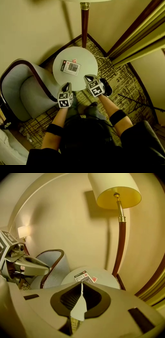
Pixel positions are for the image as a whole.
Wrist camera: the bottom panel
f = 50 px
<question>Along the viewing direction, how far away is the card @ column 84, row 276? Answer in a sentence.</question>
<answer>The distance from the camera to the card @ column 84, row 276 is 390 millimeters.</answer>
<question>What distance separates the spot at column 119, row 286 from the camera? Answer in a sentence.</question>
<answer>The range from the camera to the spot at column 119, row 286 is 732 millimeters.</answer>
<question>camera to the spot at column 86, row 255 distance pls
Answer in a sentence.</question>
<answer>Seen from the camera, the spot at column 86, row 255 lies at a depth of 820 millimeters.</answer>
